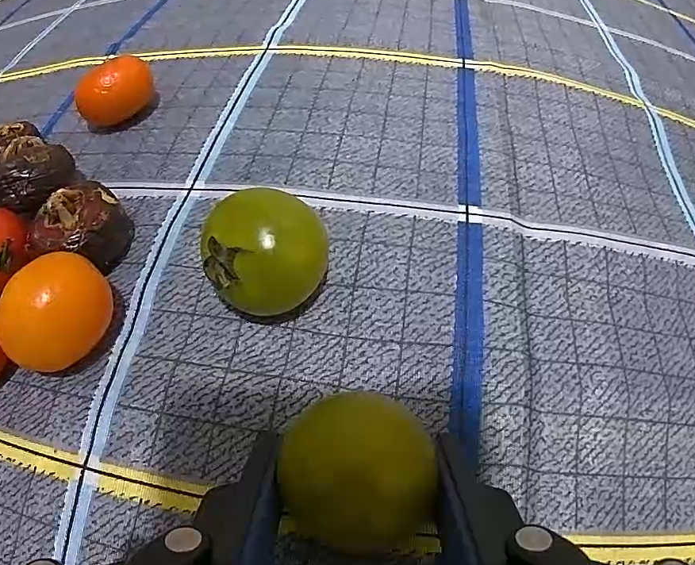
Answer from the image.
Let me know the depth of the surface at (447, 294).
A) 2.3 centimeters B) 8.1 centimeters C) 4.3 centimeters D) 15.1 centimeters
D
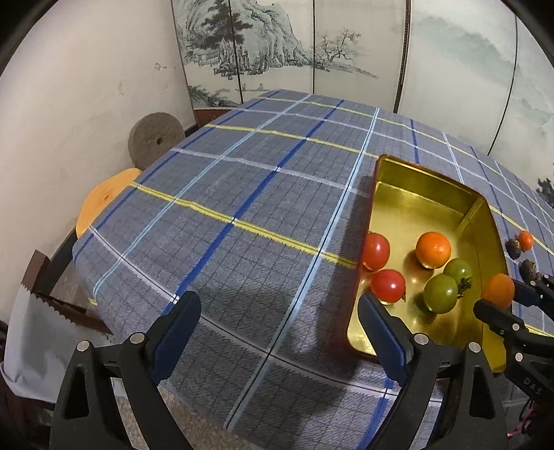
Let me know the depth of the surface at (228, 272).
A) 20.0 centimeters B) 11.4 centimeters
A
